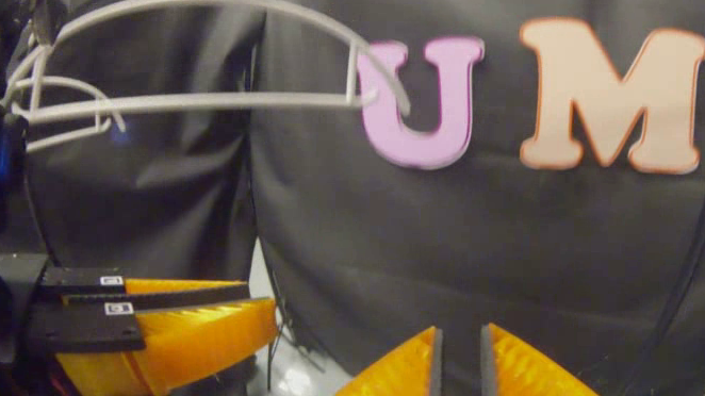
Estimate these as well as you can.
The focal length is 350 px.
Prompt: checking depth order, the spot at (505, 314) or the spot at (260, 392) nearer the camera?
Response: the spot at (505, 314)

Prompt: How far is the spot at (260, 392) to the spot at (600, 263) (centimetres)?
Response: 125.2 centimetres

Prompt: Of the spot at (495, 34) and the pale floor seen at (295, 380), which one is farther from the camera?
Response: the pale floor seen at (295, 380)

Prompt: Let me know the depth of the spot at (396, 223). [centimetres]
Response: 75.8 centimetres

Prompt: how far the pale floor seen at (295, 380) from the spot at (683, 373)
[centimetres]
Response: 135.4 centimetres

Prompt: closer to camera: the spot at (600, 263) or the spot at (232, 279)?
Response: the spot at (600, 263)

